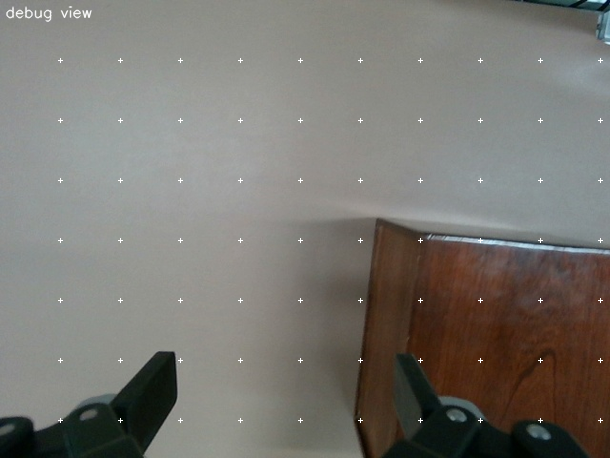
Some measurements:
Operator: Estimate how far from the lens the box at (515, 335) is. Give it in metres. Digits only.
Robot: 0.392
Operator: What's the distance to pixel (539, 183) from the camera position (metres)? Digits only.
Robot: 0.592
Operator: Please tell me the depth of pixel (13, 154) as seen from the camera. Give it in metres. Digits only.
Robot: 0.562
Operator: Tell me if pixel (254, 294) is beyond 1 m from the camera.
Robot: No.
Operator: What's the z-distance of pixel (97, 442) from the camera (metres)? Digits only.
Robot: 0.091
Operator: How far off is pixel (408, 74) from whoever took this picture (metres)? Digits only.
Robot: 0.567
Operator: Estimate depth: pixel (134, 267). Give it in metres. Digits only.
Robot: 0.586
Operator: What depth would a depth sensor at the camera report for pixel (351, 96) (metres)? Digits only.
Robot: 0.568
